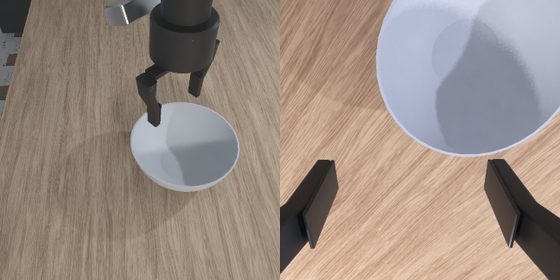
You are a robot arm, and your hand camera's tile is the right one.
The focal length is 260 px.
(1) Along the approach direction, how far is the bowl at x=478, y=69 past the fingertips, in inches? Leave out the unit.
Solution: 8.3
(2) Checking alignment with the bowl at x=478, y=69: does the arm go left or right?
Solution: right
